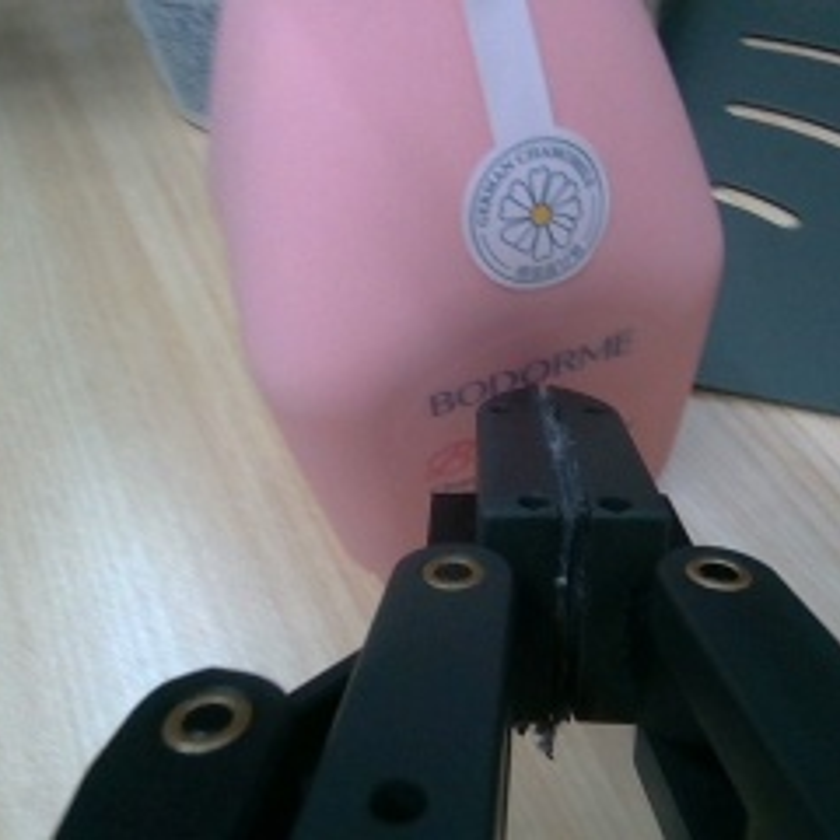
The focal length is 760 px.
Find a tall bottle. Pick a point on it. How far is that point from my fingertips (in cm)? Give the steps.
Where the fingertips would meet: at (524, 463), depth ≈ 11.2 cm
Tall bottle: at (463, 201), depth ≈ 8.9 cm
Ahead = object depth - fingertip depth = 8.9 - 11.2 = -2.3 cm
Right of the fingertips ≈ -0.9 cm
Down from the fingertips ≈ -3.2 cm
Distance = √(ahead² + right² + down²) = √((-2.3)² + (-0.9)² + (-3.2)²) = 4.0 cm
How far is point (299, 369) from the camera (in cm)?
9.5
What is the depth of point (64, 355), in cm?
19.7
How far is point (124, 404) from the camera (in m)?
0.185
